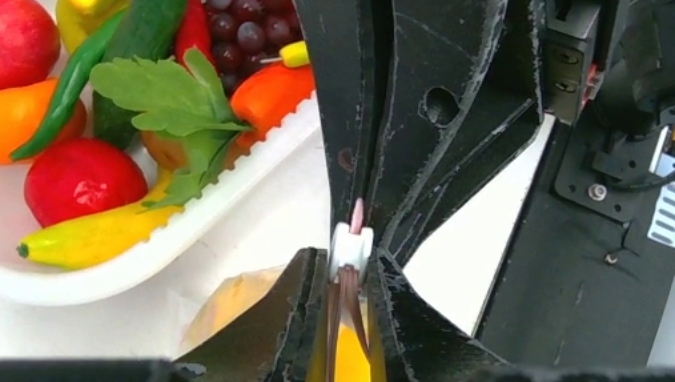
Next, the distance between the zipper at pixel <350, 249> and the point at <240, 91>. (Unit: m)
About 0.234 m, straight-line.
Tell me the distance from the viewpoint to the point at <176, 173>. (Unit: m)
Looks like 0.304 m.
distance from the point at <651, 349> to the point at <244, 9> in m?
It's about 0.407 m.
